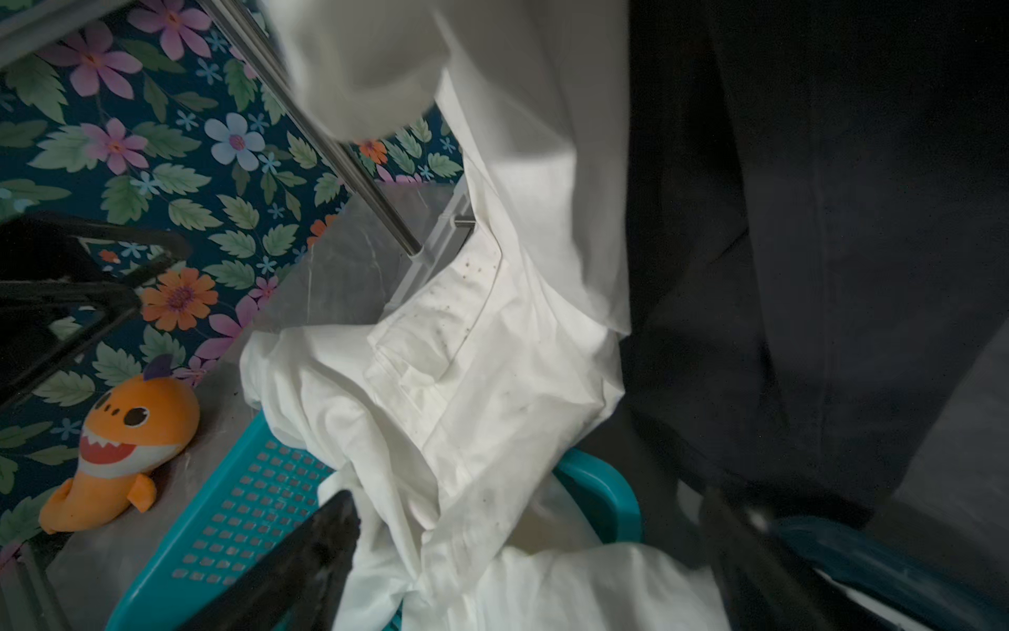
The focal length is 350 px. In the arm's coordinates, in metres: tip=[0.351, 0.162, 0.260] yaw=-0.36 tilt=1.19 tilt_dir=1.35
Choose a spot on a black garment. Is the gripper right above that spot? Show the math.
Black garment: at (817, 200)
Spot straight below the gripper: (585, 559)
Error right in the picture ≈ 0.104 m
Error up in the picture ≈ 0.081 m
Picture right, in the arm's axes = (cos(yaw), sin(yaw)) = (cos(-0.36), sin(-0.36)) = (0.936, -0.352)
Picture up, in the arm's axes = (-sin(yaw), cos(yaw)) = (0.352, 0.936)
Move = error right × picture right + error up × picture up = 0.104 × (0.936, -0.352) + 0.081 × (0.352, 0.936) = (0.126, 0.039) m
New position = tip + move = (0.351, 0.162) + (0.126, 0.039) = (0.477, 0.201) m
Length of the move = √(0.126² + 0.039²) = 0.132 m
Lined up (within 0.02 m)? 0.132 ≥ 0.02, so no
